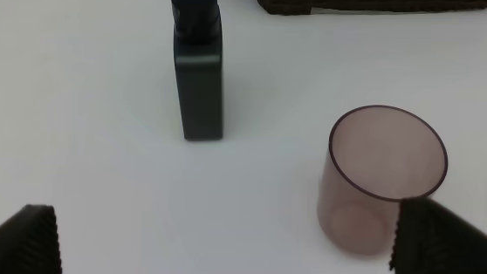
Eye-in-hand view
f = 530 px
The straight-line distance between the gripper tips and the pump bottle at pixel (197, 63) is 23.5 cm.
